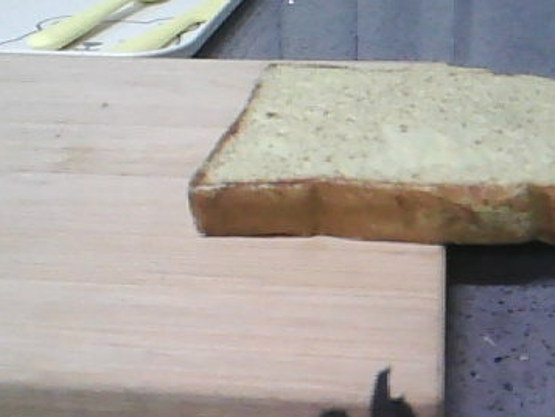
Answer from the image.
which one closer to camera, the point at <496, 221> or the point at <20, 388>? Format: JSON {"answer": "point at <20, 388>"}
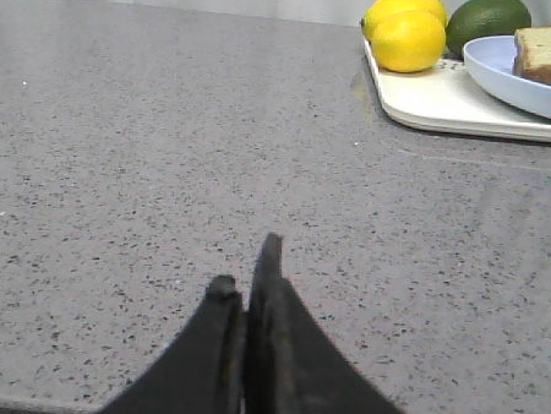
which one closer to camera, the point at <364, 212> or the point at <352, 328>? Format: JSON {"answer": "point at <352, 328>"}
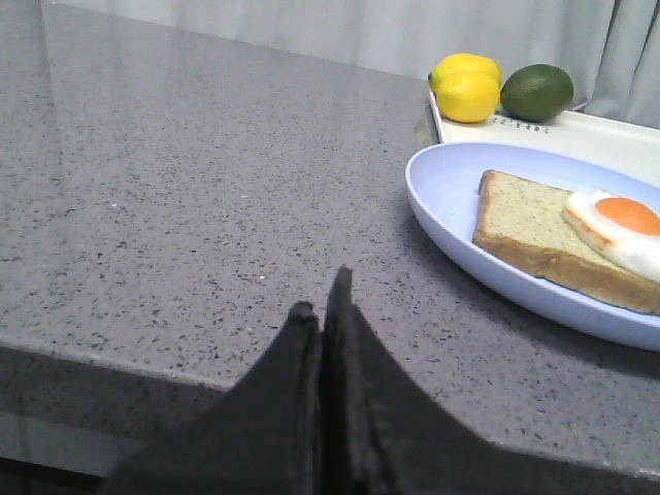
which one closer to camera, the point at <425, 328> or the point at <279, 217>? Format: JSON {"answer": "point at <425, 328>"}
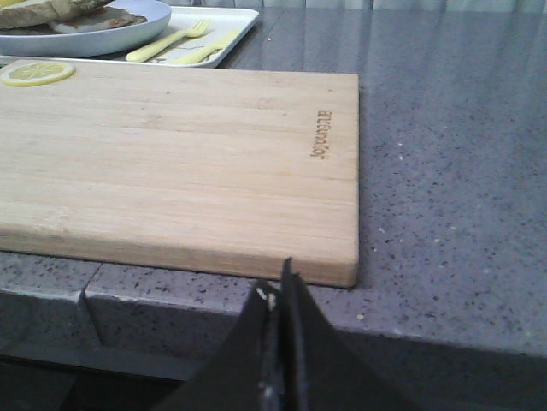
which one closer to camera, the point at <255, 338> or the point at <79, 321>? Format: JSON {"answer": "point at <255, 338>"}
